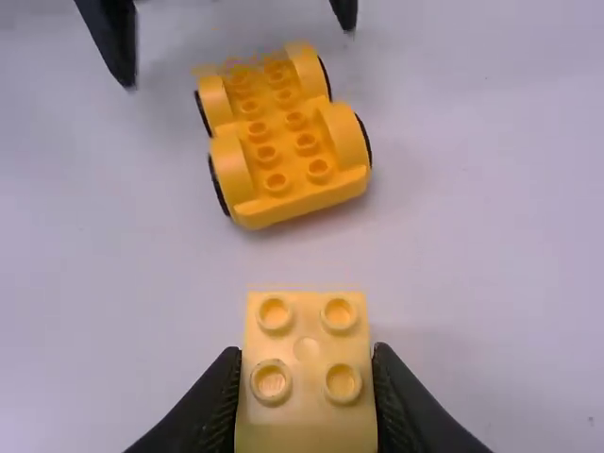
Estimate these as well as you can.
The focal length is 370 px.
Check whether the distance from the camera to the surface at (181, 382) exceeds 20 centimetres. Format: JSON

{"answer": false}

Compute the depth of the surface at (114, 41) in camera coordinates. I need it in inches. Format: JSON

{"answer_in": 5.6}

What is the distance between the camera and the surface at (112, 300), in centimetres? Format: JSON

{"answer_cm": 14.2}

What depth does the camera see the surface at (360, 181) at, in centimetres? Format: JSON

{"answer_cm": 13.9}

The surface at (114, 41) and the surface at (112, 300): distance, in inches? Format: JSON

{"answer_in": 4.0}

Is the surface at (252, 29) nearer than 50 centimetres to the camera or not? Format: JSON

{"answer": true}

